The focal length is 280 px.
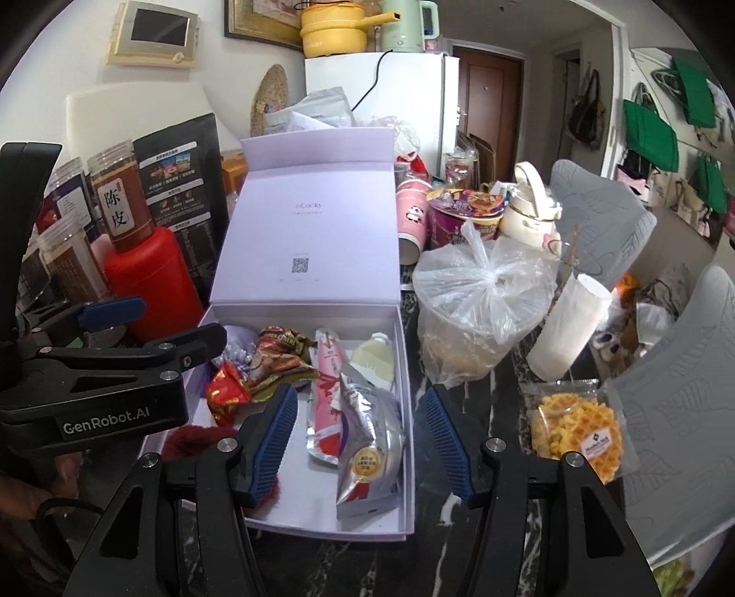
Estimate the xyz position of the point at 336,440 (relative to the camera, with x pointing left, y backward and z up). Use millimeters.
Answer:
(22, -224, -108)

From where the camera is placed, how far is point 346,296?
301 mm

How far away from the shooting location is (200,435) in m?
0.192

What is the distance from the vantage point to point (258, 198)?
0.355 metres

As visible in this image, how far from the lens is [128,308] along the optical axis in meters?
0.154

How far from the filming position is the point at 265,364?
0.252 meters

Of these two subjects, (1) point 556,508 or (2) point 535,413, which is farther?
(2) point 535,413

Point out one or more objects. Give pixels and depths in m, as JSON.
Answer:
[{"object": "tub", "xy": [478, 303], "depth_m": 0.242}, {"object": "box", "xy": [409, 413], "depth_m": 0.206}, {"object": "silver pouch", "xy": [368, 441], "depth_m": 0.186}, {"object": "paper roll", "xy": [570, 322], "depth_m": 0.230}]

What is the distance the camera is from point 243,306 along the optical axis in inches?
12.00

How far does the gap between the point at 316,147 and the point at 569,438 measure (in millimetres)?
458

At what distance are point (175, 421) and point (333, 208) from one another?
0.315m

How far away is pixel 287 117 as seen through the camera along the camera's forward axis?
468 millimetres

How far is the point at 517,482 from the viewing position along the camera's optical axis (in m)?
0.061

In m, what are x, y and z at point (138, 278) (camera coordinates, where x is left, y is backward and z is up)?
(0.236, -0.230, 0.037)

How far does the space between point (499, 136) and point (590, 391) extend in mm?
3801

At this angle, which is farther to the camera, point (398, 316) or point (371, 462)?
point (398, 316)

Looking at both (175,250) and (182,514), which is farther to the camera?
(175,250)

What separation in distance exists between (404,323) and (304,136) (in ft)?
0.971
